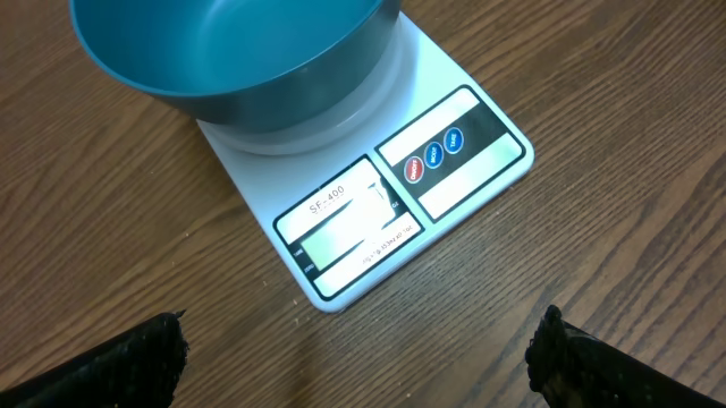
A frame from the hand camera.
How far is the spot at (396, 244) from where the picture was taken in inches?
about 7.9 inches

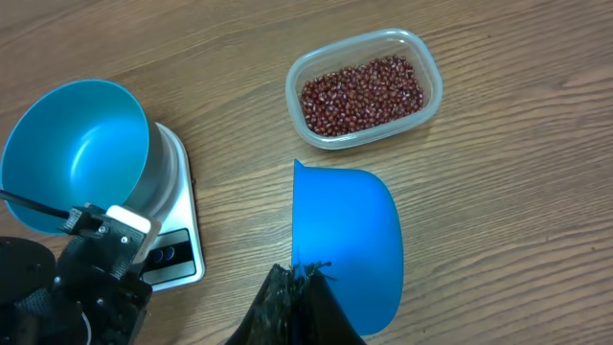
How far is the spot at (114, 104) from where the picture was taken in inches?
about 14.3 inches

